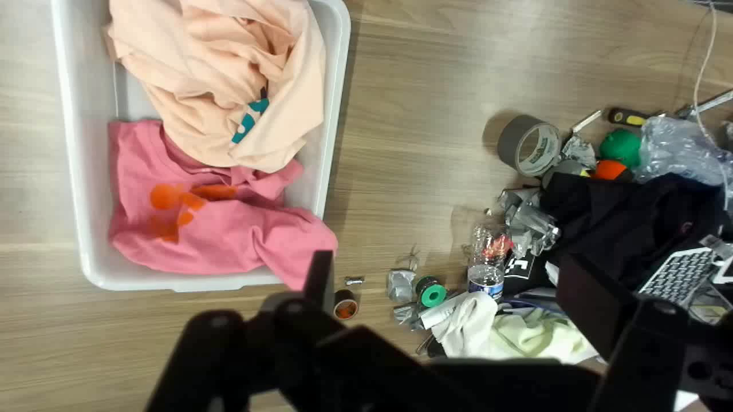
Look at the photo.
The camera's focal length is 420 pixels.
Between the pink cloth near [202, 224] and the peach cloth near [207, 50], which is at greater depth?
the pink cloth
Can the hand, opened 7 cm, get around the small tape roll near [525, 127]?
nope
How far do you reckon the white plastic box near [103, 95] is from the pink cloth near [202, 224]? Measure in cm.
about 17.7 cm
